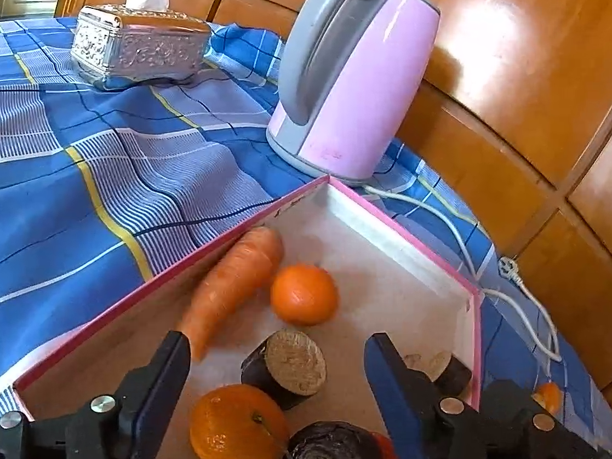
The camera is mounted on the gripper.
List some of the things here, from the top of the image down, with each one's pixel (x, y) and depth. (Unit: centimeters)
silver tissue box: [114, 47], 30.8 cm
orange carrot: [250, 264], 18.1 cm
white power cord: [508, 268], 44.0 cm
orange fruit: [302, 294], 17.4 cm
cut eggplant piece: [289, 366], 14.3 cm
cut eggplant piece: [450, 376], 18.1 cm

